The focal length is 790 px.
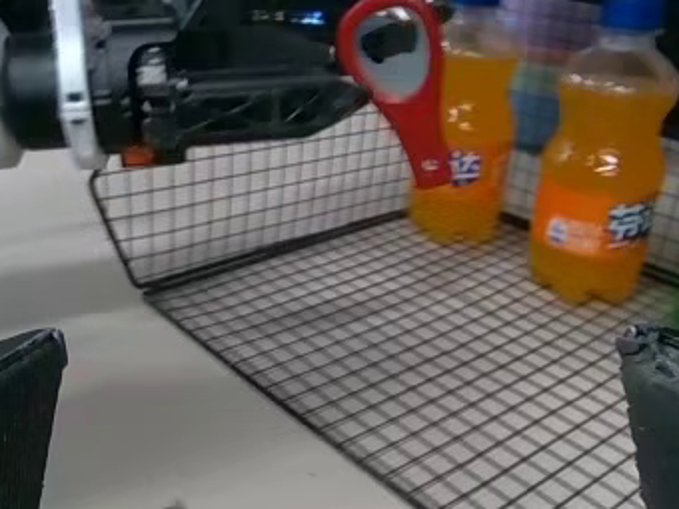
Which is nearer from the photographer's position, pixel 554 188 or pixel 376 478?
pixel 376 478

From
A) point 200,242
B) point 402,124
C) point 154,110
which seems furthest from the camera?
point 200,242

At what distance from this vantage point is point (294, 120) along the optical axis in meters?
0.32

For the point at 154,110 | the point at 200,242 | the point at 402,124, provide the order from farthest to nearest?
1. the point at 200,242
2. the point at 402,124
3. the point at 154,110

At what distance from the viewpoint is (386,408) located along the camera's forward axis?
34.3 cm

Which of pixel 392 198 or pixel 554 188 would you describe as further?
pixel 392 198

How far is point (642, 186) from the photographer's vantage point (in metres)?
0.40

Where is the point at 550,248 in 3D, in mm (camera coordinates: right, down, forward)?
(110, -3, 429)

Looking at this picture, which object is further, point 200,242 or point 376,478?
point 200,242

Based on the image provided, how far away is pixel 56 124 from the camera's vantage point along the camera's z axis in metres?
0.30

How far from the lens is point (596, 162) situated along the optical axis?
0.40 m

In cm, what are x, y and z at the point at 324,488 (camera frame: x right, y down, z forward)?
(-0.6, 8.8, 29.2)

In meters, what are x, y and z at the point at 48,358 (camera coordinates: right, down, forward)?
(-0.036, 0.013, 0.094)

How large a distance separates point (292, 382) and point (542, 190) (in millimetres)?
173

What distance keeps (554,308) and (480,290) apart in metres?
0.04

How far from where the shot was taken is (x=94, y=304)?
1.337ft

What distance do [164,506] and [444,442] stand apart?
11.6 centimetres

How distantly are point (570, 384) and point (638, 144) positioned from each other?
0.402ft

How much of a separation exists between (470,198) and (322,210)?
0.10 metres

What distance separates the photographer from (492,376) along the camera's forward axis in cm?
37.2

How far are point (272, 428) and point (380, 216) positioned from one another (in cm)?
23.5

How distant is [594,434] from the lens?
0.34m

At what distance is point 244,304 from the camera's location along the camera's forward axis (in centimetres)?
41.7
